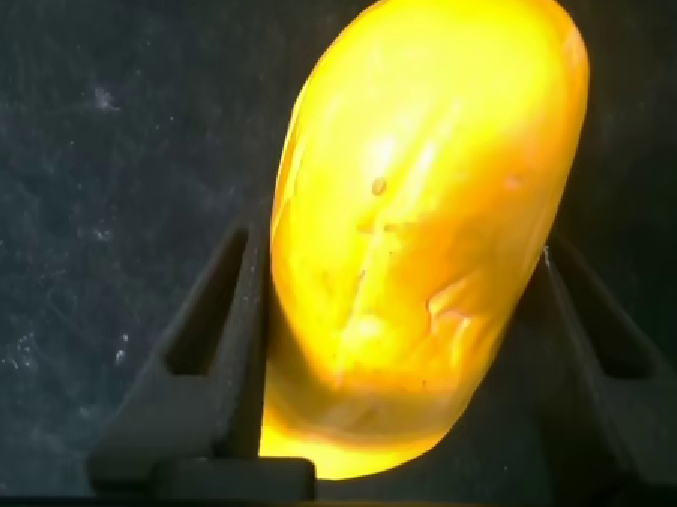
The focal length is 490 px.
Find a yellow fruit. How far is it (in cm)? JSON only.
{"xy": [440, 107], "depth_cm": 8.3}
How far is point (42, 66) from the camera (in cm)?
11.7
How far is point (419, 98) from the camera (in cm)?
8.4
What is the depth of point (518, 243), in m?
0.095
